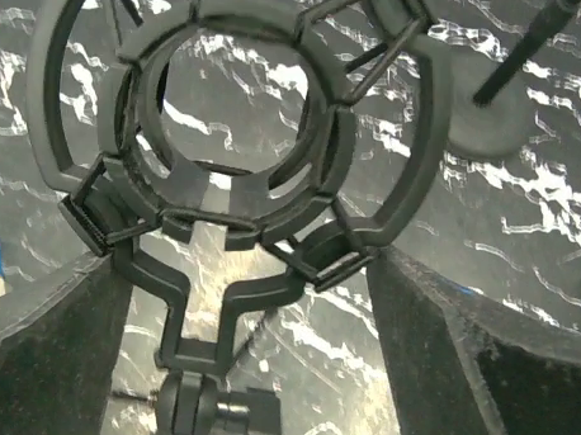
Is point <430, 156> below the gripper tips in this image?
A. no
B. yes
A.
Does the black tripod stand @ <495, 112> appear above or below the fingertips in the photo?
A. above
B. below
A.
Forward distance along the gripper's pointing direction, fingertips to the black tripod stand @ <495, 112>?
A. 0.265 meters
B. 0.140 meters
A.
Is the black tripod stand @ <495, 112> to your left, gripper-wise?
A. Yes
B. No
B.
